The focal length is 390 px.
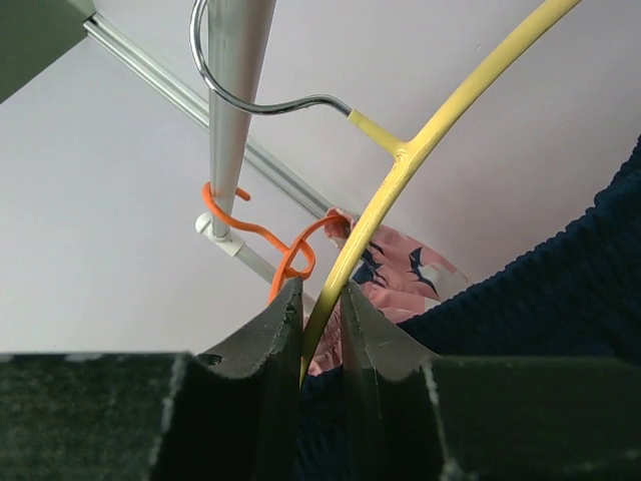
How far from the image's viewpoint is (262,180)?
652 millimetres

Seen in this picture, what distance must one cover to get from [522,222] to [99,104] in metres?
0.63

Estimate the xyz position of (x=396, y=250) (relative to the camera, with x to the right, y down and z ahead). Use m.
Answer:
(0.071, 0.007, 0.391)

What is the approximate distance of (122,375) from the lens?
0.03m

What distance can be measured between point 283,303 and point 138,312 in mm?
538

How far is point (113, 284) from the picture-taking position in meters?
0.57

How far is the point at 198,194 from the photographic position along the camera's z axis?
62.8 cm

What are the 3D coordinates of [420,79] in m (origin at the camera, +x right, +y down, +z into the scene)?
(0.096, -0.165, 0.393)

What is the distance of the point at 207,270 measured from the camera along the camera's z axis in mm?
614

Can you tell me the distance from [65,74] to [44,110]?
6.7 centimetres

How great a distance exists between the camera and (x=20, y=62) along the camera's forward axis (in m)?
0.57

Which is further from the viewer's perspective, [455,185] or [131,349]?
[131,349]

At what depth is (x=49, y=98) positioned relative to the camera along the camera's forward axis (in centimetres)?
58.3

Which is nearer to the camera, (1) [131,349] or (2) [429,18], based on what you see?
(2) [429,18]

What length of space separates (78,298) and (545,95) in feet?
2.05

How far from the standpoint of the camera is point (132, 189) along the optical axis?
599 millimetres
